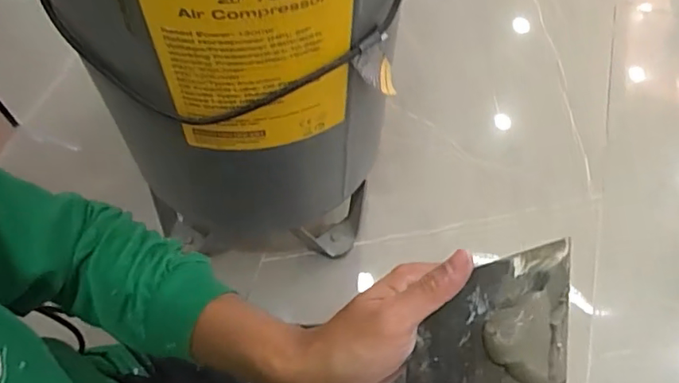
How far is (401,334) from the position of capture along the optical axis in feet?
1.06

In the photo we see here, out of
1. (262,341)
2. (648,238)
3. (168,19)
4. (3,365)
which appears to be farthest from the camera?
(648,238)

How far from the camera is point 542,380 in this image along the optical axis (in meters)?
0.32

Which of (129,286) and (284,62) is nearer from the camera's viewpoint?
(129,286)

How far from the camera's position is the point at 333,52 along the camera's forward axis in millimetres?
547

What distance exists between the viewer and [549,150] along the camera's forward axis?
3.768 feet

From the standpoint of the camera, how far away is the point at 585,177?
1.09 metres

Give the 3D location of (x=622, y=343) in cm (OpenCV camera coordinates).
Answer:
(50.1, 26.9, 92.9)

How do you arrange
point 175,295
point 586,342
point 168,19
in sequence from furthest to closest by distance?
point 586,342, point 168,19, point 175,295

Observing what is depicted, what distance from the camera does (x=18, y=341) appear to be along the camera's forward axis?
331mm

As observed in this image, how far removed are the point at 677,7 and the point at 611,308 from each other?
4.679ft

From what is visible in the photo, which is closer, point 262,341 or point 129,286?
point 262,341

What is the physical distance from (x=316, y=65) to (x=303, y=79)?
0.02m

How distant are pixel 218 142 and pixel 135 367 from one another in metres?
0.26

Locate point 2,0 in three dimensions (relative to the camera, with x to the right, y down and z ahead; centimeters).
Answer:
(-52.0, -29.7, 90.1)

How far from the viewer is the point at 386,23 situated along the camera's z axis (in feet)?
1.90

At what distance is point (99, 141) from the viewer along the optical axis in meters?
1.12

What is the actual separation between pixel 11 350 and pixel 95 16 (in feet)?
1.03

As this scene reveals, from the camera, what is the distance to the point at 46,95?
1.06 meters

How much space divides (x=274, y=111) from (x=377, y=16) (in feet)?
0.48

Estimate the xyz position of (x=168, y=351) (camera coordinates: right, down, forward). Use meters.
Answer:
(-0.124, 0.117, 0.413)

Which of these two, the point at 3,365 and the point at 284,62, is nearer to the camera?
the point at 3,365

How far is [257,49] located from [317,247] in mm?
508
